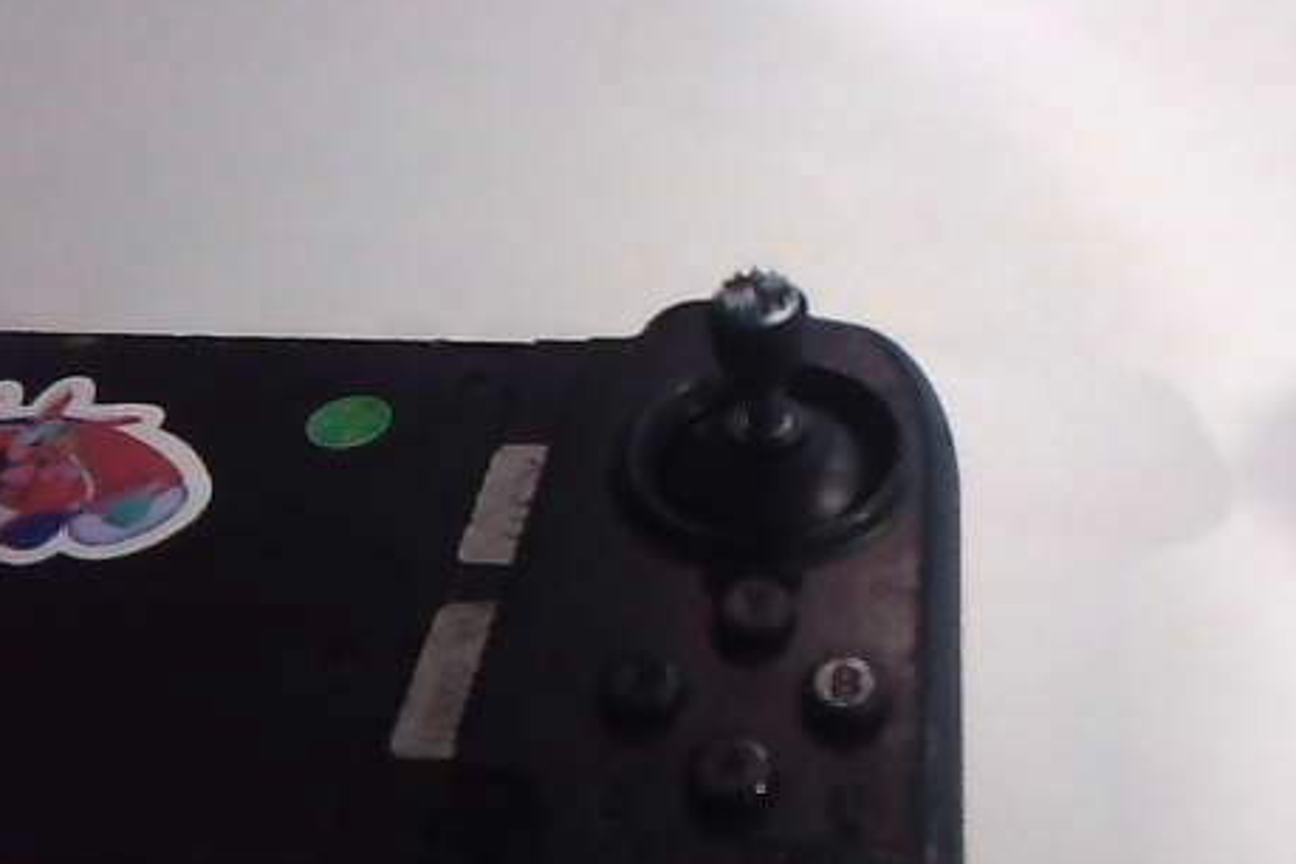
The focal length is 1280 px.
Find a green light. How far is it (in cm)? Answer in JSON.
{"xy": [354, 419], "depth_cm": 15.5}
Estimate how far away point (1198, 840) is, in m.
0.148
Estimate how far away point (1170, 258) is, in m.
0.210
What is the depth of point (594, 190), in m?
0.227
